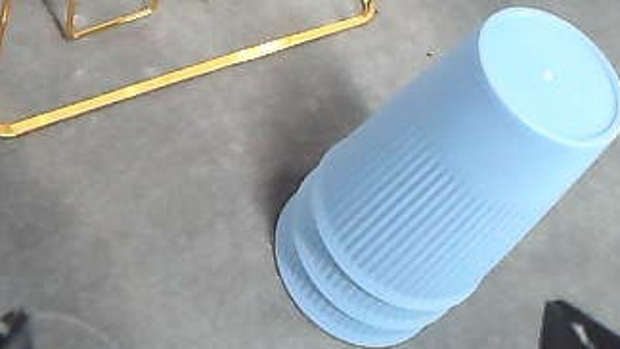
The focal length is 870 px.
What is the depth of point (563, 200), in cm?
47.4
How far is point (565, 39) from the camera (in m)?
0.28
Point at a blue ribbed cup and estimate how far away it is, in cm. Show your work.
Pixel: (420, 200)
Edges: (380, 110), (513, 243)
Size in the image = √((513 − 380)² + (243 − 110)²) = 188 px
Actual size ≈ 6.7 cm
Depth = focal length × actual size ÷ size in the image = 870 × 6.7 ÷ 188 = 31.0 cm
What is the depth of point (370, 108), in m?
0.46
